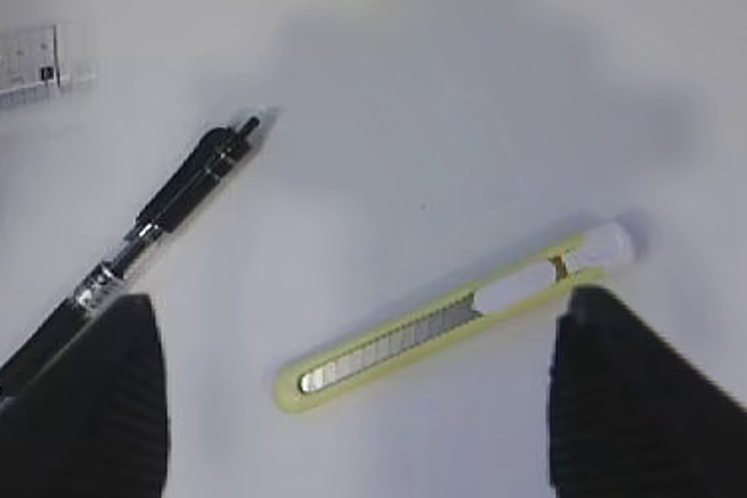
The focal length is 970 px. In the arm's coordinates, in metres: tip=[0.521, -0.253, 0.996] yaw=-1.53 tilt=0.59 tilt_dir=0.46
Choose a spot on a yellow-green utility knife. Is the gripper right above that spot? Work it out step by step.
Yellow-green utility knife: pixel (457, 319)
Spot straight below the gripper: (508, 252)
Offset right in the picture ≈ -0.016 m
Offset up in the picture ≈ -0.021 m
Picture right, in the arm's axes = (cos(yaw), sin(yaw)) = (cos(-1.53), sin(-1.53)) = (0.041, -0.999)
Picture up, in the arm's axes = (-sin(yaw), cos(yaw)) = (0.999, 0.041)
Move = offset right · picture right + offset up · picture up = -0.016 · (0.041, -0.999) + (-0.021) · (0.999, 0.041) = (-0.022, 0.015) m
Target = tip + move = (0.521, -0.253) + (-0.022, 0.015) = (0.499, -0.238) m
Distance to move = √((-0.022)² + 0.015²) = 0.027 m
Lined up (within 0.02 m)? 0.027 ≥ 0.02, so no
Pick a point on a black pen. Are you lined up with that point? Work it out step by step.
Black pen: pixel (118, 265)
Spot straight below the gripper: (508, 252)
Offset right in the picture ≈ -0.137 m
Offset up in the picture ≈ -0.004 m
Picture right, in the arm's axes = (cos(yaw), sin(yaw)) = (cos(-1.53), sin(-1.53)) = (0.041, -0.999)
Picture up, in the arm's axes = (-sin(yaw), cos(yaw)) = (0.999, 0.041)
Move = offset right · picture right + offset up · picture up = -0.137 · (0.041, -0.999) + (-0.004) · (0.999, 0.041) = (-0.010, 0.137) m
Target = tip + move = (0.521, -0.253) + (-0.010, 0.137) = (0.511, -0.116) m
Distance to move = √((-0.010)² + 0.137²) = 0.137 m
Lined up (within 0.02 m)? 0.137 ≥ 0.02, so no
